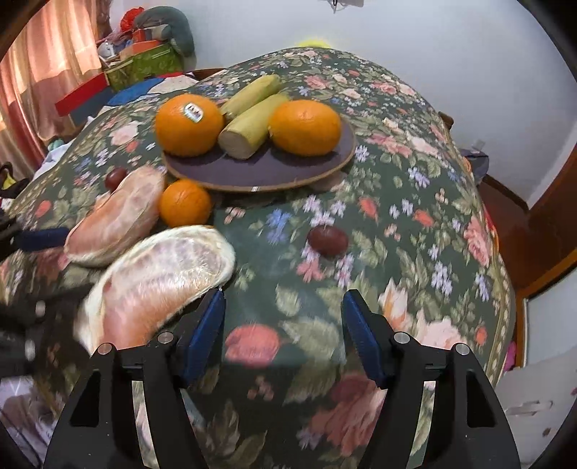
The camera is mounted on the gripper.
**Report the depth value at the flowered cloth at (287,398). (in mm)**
92

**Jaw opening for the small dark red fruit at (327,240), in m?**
0.026

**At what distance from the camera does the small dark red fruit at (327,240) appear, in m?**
0.135

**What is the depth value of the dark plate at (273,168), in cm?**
18.3

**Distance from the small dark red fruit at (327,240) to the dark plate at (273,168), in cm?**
8.5

